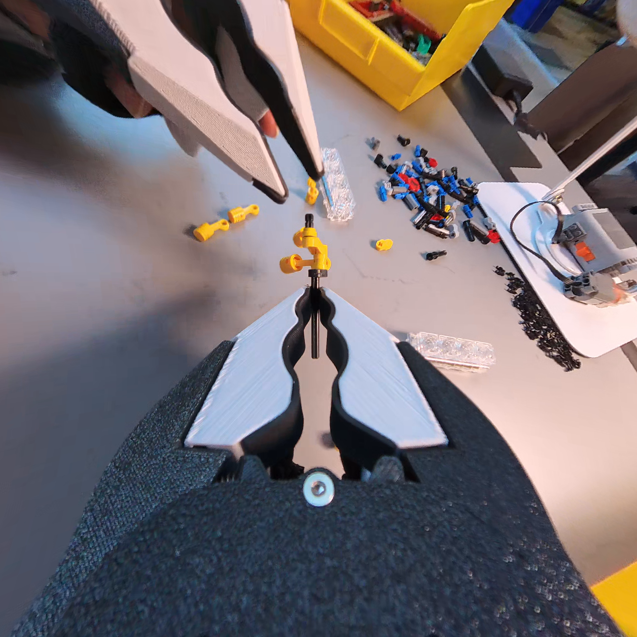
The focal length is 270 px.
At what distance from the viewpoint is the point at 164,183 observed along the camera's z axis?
20.0 centimetres

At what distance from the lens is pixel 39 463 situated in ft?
0.402

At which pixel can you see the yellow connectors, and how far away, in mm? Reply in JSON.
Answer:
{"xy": [319, 259], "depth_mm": 140}

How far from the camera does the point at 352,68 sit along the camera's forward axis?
332 mm

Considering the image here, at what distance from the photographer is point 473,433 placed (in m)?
0.066

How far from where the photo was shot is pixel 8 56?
0.187 meters

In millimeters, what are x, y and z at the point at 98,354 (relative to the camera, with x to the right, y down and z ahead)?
(-120, 19, 146)

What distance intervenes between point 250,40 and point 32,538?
0.723ft

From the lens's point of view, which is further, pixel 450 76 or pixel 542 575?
pixel 450 76

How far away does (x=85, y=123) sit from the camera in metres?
0.199

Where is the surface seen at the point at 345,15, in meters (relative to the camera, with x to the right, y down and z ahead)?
(0.029, -0.331, 0.292)

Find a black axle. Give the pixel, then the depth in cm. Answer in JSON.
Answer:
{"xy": [314, 320], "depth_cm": 14.1}

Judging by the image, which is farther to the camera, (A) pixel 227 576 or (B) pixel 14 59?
(B) pixel 14 59

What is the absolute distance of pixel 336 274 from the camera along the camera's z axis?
0.215m

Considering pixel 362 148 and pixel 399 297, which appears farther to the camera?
pixel 362 148

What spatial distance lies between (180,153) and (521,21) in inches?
213.58

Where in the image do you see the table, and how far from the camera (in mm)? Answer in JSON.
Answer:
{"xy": [103, 310], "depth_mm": 155}

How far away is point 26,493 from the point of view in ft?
0.385

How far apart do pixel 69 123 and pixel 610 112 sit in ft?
9.146

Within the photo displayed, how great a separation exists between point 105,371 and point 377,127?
356mm
